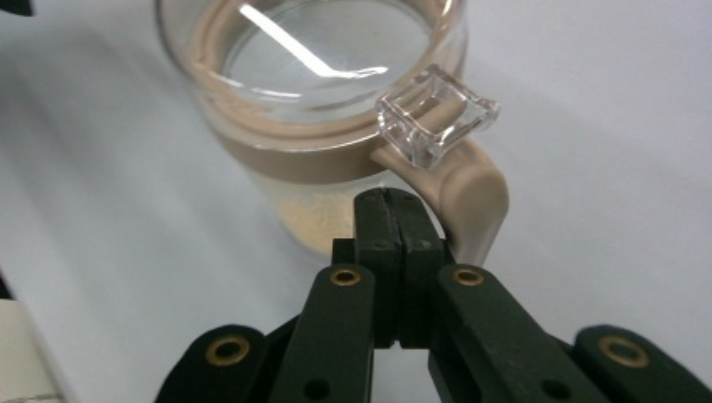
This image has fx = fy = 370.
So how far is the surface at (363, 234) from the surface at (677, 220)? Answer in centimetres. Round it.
Approx. 14 centimetres.
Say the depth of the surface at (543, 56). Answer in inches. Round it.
Approx. 8 inches.
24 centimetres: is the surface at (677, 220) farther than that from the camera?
No.
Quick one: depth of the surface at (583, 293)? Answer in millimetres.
Approx. 142 millimetres.
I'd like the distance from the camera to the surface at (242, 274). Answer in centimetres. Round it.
Approx. 17 centimetres.
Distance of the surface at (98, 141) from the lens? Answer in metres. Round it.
Approx. 0.22 metres.
